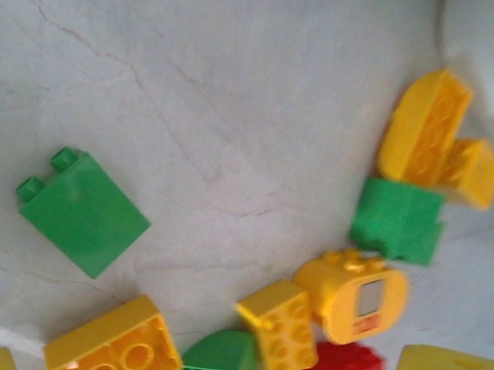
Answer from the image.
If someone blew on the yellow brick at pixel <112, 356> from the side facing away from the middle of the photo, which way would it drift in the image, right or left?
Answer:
Right.
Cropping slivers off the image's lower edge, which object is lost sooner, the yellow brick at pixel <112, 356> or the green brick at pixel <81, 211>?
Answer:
The yellow brick.
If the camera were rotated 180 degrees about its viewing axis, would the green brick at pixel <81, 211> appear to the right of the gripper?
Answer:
Yes.
